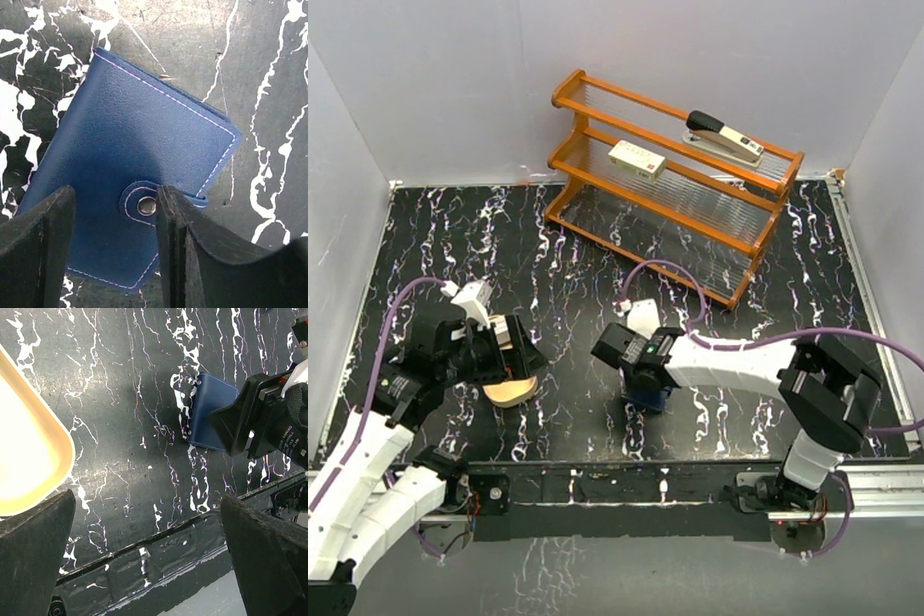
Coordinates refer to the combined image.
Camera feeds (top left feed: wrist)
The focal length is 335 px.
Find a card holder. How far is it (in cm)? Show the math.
Pixel: (132, 159)
Endpoints: (74, 271), (172, 87)
Size in the image = √((172 − 74)² + (271 − 87)²) = 208 px
True size ≈ 10.3 cm
Distance from the camera = focal length × true size ÷ size in the image = 335 × 10.3 ÷ 208 = 16.6 cm
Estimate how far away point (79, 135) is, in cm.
14.6
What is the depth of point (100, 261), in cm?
16.9
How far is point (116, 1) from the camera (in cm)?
14.4
